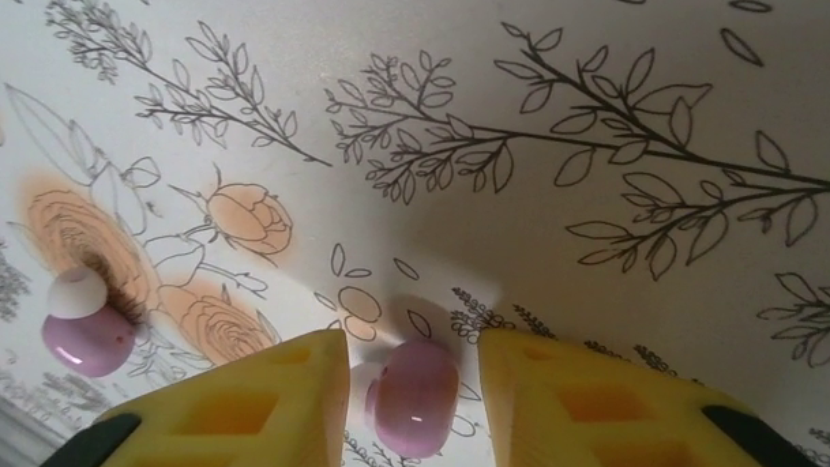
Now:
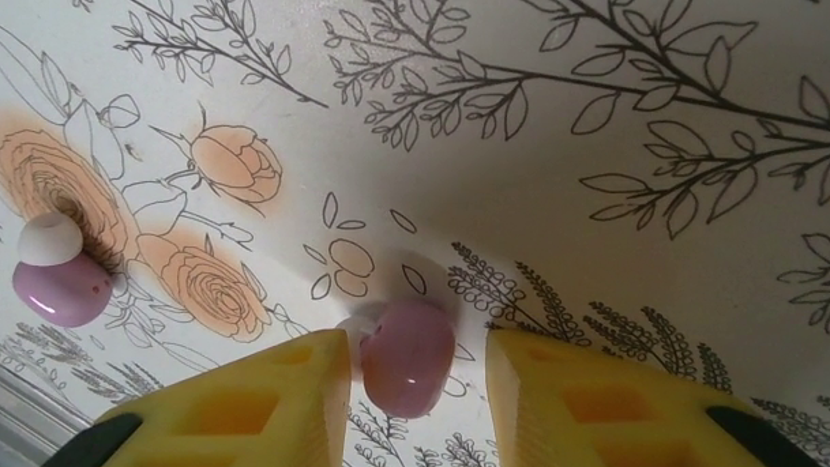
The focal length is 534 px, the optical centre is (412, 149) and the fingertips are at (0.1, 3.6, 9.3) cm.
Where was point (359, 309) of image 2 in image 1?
[369, 354]
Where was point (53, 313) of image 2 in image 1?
[80, 363]
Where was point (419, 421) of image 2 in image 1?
[430, 461]
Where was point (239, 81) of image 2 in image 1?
[250, 143]
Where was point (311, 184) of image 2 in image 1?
[319, 236]
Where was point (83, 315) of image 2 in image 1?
[108, 364]
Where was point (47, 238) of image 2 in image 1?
[74, 292]
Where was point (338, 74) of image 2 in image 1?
[340, 136]
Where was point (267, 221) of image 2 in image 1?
[280, 270]
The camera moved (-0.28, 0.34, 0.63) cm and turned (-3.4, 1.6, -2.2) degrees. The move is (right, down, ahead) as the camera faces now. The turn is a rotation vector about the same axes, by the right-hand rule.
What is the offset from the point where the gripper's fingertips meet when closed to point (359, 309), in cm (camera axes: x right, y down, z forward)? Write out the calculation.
In image 1: (369, 354)
Lens distortion: small
With the camera's turn undone = (369, 354) rotated by (3.4, -1.6, 2.2) degrees = (348, 317)
Parallax in x = 348 - 359 = -11 px
Pixels from centre = 348 - 412 = -64 px
Depth = (focal length * move right - pixels from centre * move ahead) / parallax = (534 * (-0.28) - (-64) * 0.63) / (-11) = (-149.52 - (-40.32)) / (-11) = -109.2 / (-11) = 9.9 cm
Right of the camera = (x - centre x) * depth / focal length = (359 - 412) * 9.9 / 534 = -1.0 cm
Down from the camera = (y - centre y) * depth / focal length = (309 - 149) * 9.9 / 534 = 3.0 cm
Offset = (right, down, depth) - fingertips = (-1.0, 3.0, 9.9) - (0.1, 3.6, 9.3) = (-1.1, -0.6, 0.6) cm
Would the fingertips close on that exact spot? maybe
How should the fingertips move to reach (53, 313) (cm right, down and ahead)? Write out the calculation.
In image 1: (80, 363)
Lens distortion: small
With the camera's turn undone = (80, 363) rotated by (3.4, -1.6, 2.2) degrees = (59, 317)
Parallax in x = 59 - 53 = 6 px, too small to triangulate
Depth by eye: about 11.9 cm
Right of the camera = (x - centre x) * depth / focal length = (53 - 412) * 11.9 / 534 = -8.0 cm
Down from the camera = (y - centre y) * depth / focal length = (313 - 149) * 11.9 / 534 = 3.7 cm
Offset = (right, down, depth) - fingertips = (-8.0, 3.7, 11.9) - (0.1, 3.6, 9.3) = (-8.1, 0.1, 2.6) cm
Would the fingertips close on that exact spot? no
